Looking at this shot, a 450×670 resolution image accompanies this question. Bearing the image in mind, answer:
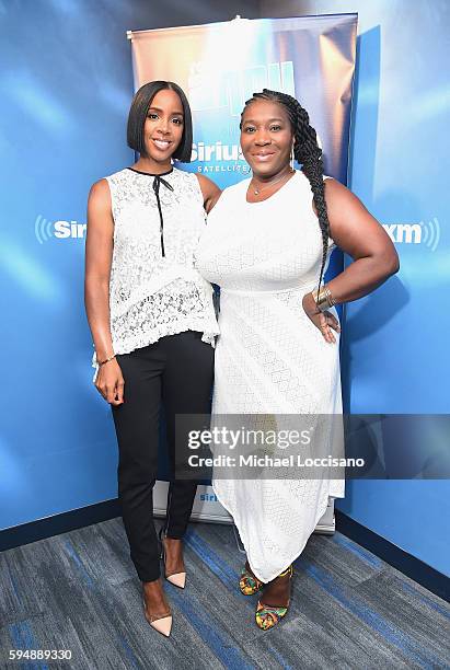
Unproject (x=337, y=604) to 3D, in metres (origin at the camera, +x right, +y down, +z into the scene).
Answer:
(0.40, 0.97, 1.90)

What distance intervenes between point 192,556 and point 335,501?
2.19 feet

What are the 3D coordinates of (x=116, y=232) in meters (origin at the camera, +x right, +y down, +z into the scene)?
(-0.33, -0.31, 1.62)

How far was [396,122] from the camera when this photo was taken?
187 centimetres

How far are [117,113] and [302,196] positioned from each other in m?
1.07

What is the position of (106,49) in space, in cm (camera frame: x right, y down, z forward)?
(-47, -114, 213)

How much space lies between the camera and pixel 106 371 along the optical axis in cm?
164

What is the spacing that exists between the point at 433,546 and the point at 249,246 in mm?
1306

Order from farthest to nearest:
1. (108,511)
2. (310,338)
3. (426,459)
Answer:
(108,511), (426,459), (310,338)

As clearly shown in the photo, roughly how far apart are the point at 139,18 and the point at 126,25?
0.07m

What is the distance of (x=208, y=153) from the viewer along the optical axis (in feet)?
6.71

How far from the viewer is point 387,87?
1882 mm

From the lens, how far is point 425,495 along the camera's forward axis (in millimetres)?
1965

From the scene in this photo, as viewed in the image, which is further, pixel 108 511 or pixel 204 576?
pixel 108 511

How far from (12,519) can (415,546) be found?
164 cm

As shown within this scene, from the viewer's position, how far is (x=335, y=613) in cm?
186

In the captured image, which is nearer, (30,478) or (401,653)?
(401,653)

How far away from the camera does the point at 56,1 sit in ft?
6.52

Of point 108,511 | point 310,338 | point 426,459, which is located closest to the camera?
point 310,338

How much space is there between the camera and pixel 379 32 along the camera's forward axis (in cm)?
189

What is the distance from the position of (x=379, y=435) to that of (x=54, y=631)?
1376 mm

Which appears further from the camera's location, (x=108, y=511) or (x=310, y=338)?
(x=108, y=511)

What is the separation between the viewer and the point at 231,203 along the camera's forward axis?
1652 mm
